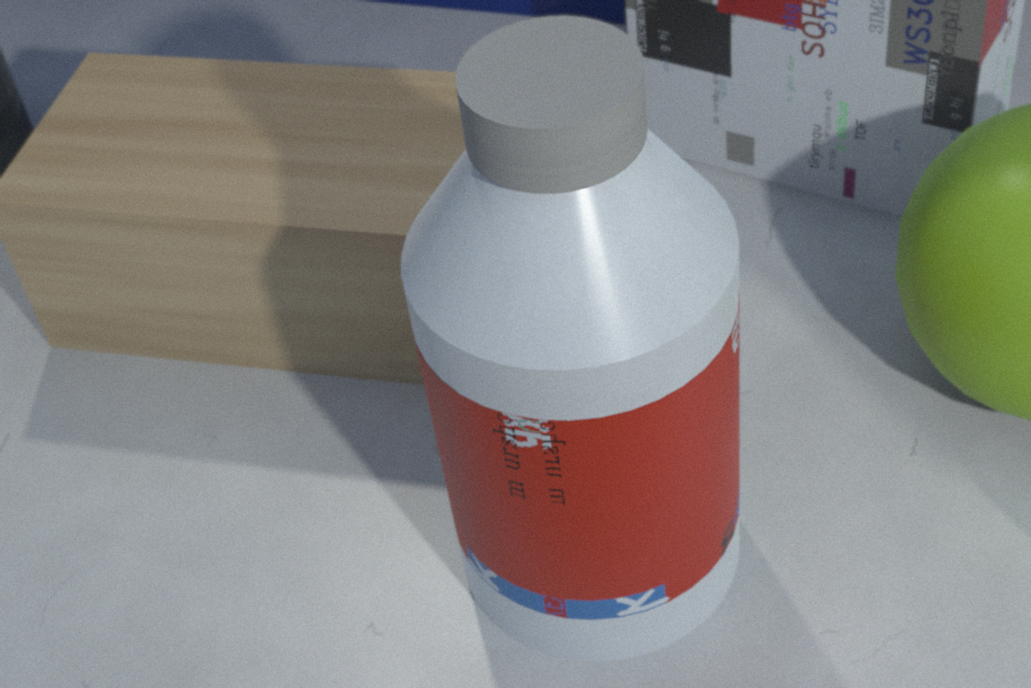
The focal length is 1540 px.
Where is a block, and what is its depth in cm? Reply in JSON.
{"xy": [230, 210], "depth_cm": 34.8}
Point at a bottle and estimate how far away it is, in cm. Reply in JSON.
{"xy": [580, 350], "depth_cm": 25.0}
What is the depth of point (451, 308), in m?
0.257
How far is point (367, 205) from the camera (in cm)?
34.4
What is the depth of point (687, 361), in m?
0.259
